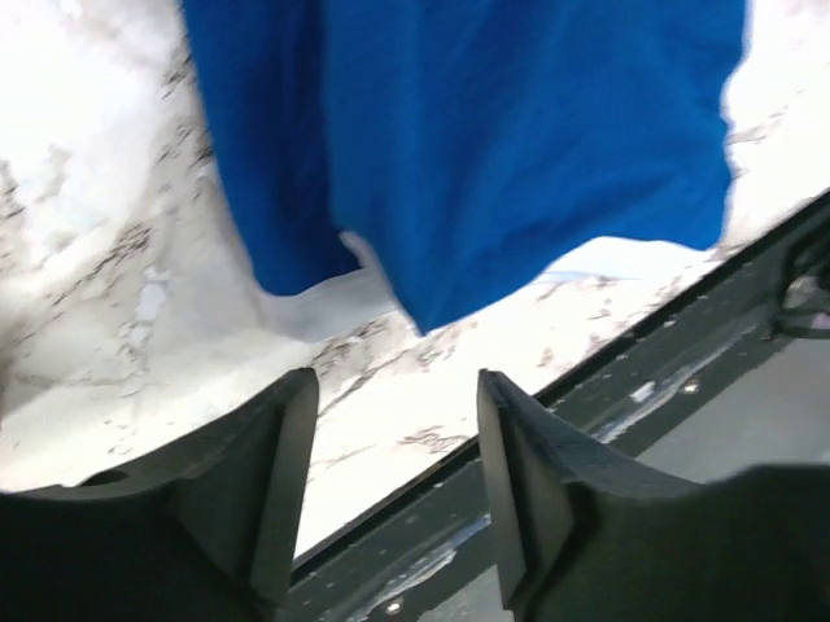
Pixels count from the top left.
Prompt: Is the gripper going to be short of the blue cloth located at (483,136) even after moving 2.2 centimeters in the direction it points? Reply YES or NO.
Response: YES

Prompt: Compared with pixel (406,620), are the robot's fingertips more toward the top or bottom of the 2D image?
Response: The robot's fingertips are nearer the top of the 2D image than pixel (406,620).

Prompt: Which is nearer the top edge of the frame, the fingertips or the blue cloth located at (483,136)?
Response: The blue cloth located at (483,136) is nearer the top of the frame than the fingertips.

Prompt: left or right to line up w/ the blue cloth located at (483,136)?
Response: It's right for the blue cloth located at (483,136).

